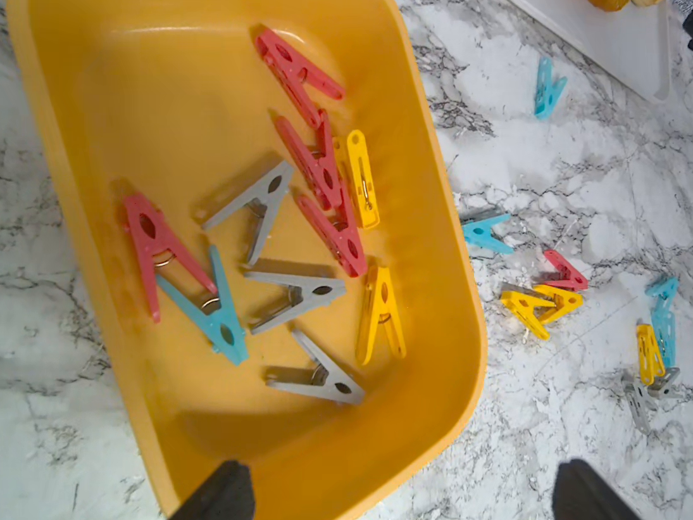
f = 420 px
The fingertips will meet the red clothespin at pixel (152,235) after a gripper-frame move of 11 centimetres left, 0 centimetres up and 11 centimetres forward.
The lateral and vertical move bringing the gripper in line with the grey clothespin at pixel (262,196) is 7 centimetres left and 1 centimetre up.
Measured from the fingertips, the teal clothespin at pixel (220,328) is 14 centimetres away.
The approach-axis offset between the TCP and the grey clothespin at pixel (262,196) is 14 centimetres.
